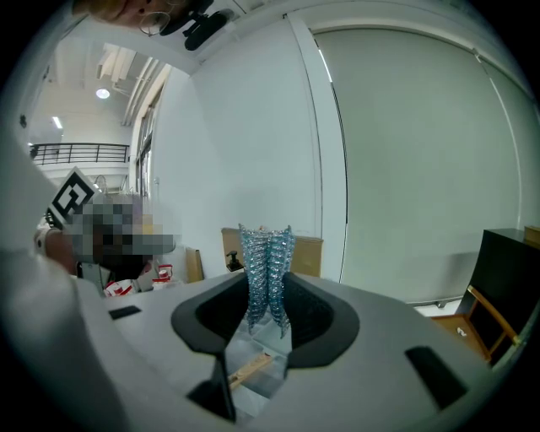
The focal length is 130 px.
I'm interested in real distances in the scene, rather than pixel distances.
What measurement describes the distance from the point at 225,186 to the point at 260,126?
1.325 feet

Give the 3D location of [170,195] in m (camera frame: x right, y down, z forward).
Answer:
(-1.092, -0.179, 1.194)

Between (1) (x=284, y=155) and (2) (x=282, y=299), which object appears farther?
(1) (x=284, y=155)

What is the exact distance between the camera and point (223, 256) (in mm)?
846

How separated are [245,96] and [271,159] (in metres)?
0.501

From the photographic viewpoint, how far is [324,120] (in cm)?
45.2

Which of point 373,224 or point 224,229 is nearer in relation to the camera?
point 373,224

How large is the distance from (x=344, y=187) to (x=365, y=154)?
0.271 meters

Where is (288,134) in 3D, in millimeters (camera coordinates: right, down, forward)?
(92, -372, 557)

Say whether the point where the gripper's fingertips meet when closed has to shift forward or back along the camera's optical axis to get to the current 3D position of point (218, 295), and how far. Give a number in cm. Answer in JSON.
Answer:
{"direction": "back", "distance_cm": 4.4}

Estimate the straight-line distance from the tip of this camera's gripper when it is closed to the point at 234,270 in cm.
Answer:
51.5

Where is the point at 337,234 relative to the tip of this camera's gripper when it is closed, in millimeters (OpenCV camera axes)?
(287, 43, 376)

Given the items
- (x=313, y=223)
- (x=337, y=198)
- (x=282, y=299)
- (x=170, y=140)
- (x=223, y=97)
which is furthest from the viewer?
(x=170, y=140)

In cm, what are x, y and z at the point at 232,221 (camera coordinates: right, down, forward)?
(-22.5, 6.1, 76.6)

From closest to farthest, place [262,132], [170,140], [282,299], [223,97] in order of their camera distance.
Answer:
[282,299]
[262,132]
[223,97]
[170,140]

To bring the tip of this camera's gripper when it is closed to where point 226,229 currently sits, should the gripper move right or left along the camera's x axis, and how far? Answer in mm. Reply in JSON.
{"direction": "left", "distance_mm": 262}

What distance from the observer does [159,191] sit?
136.6 centimetres

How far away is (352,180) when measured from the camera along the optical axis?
55.5 cm

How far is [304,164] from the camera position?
0.539 m

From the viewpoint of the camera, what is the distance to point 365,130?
494 mm

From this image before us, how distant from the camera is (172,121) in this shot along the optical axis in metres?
1.146

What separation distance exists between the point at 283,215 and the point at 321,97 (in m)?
0.589

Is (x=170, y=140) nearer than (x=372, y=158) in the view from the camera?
No

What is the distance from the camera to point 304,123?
51.5cm

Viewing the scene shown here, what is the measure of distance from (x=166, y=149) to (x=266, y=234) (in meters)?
1.842

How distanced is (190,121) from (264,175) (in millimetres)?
1026

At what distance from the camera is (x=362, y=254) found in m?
0.555
